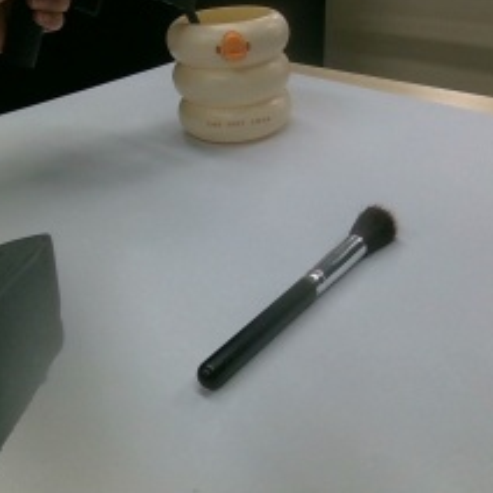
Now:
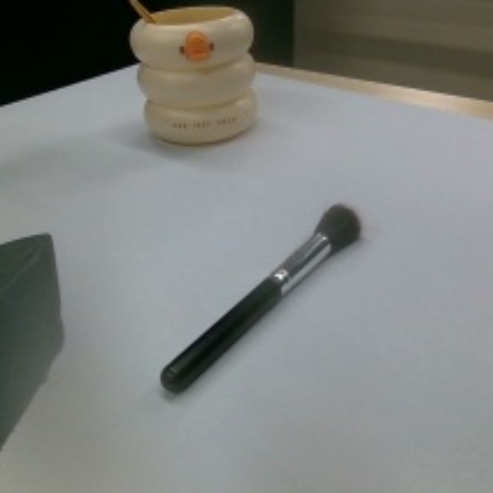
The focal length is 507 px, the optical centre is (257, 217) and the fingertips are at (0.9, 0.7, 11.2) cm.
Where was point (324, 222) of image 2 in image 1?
[359, 223]
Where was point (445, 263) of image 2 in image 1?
[481, 267]
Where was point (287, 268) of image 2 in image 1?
[322, 269]
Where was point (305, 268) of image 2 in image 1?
[341, 269]
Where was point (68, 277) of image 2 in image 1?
[80, 277]
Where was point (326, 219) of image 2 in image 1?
[361, 221]
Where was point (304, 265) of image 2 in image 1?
[340, 265]
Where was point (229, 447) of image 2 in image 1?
[264, 445]
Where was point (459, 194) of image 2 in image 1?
out of view
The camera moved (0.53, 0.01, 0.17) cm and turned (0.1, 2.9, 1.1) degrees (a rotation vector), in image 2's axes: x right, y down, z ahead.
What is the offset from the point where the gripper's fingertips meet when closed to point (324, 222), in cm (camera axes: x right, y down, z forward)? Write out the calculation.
Match in image 1: (359, 223)
Lens distortion: small
With the camera's turn undone = (359, 223) rotated by (-0.1, -2.9, -1.1) degrees = (333, 222)
Disparity in x = 333 - 324 = 9 px, too small to triangulate
Depth ≈ 29.0 cm
Right of the camera = (x - centre x) * depth / focal length = (324 - 257) * 29.0 / 507 = 3.8 cm
Down from the camera = (y - centre y) * depth / focal length = (222 - 217) * 29.0 / 507 = 0.3 cm
From the fingertips = (right, down, depth) - fingertips = (3.8, 0.3, 29.0) - (0.9, 0.7, 11.2) = (2.9, -0.4, 17.8) cm
If I closed now, would that point be between the fingertips? no
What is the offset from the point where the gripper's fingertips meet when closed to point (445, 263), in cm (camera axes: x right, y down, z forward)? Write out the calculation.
Match in image 1: (481, 267)
Lens distortion: small
With the camera's turn undone = (481, 267) rotated by (-0.1, -2.9, -1.1) degrees = (452, 263)
Disparity in x = 452 - 445 = 7 px, too small to triangulate
Depth ≈ 27.0 cm
Right of the camera = (x - centre x) * depth / focal length = (445 - 257) * 27.0 / 507 = 10.0 cm
Down from the camera = (y - centre y) * depth / focal length = (263 - 217) * 27.0 / 507 = 2.4 cm
From the fingertips = (right, down, depth) - fingertips = (10.0, 2.4, 27.0) - (0.9, 0.7, 11.2) = (9.1, 1.7, 15.8) cm
If I closed now, would that point be between the fingertips? no
